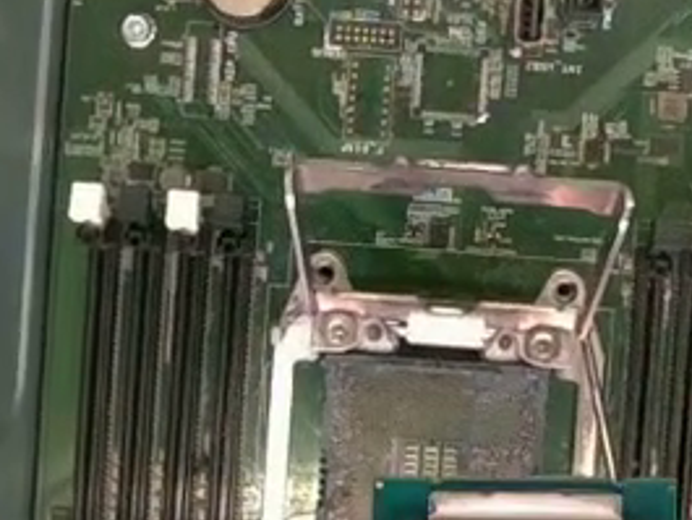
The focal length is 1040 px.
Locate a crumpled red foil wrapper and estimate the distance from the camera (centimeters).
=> crumpled red foil wrapper not visible
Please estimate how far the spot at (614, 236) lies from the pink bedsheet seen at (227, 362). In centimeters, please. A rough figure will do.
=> not in frame
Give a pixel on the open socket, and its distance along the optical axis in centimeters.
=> (429, 442), 24 centimetres
